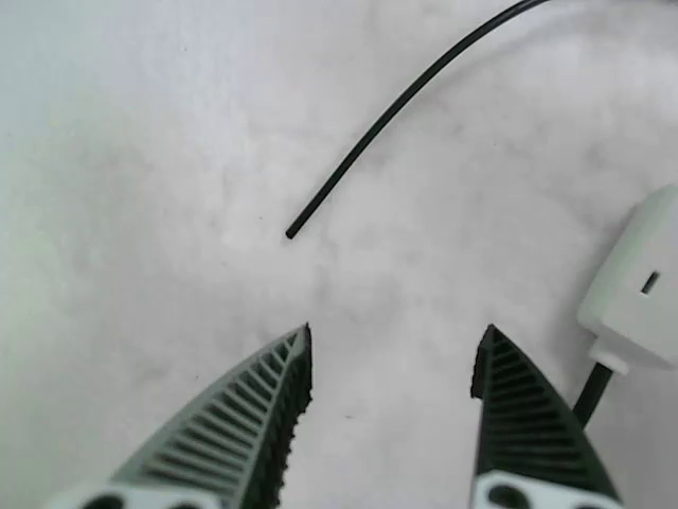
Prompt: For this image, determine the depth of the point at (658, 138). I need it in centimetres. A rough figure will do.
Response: Approx. 14 cm

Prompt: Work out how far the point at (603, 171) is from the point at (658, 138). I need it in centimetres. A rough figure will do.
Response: Approx. 2 cm

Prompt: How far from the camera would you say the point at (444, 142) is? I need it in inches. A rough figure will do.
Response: Approx. 6 in

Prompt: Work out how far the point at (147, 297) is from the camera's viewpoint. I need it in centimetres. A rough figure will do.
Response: Approx. 16 cm

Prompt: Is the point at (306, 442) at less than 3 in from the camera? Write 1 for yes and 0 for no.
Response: 0

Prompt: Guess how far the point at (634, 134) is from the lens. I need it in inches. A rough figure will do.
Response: Approx. 6 in

